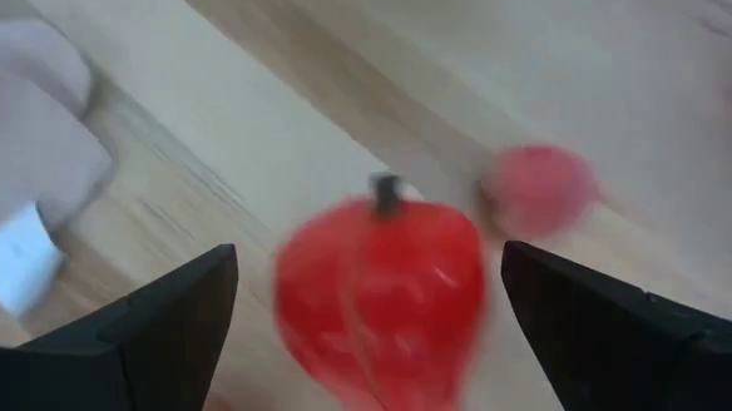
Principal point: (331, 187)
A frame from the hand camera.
Measured from the camera, what are the coordinates of the white tag along x right, y down, z forward? Please use centimeters.
(-10.9, 2.4, 14.0)
